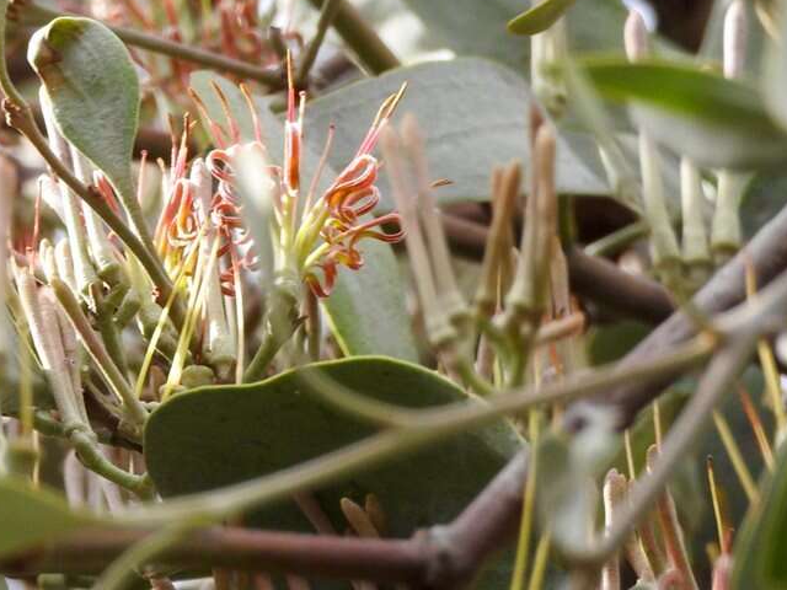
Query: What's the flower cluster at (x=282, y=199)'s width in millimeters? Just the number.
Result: 39
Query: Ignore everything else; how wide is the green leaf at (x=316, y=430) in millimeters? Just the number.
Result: 26
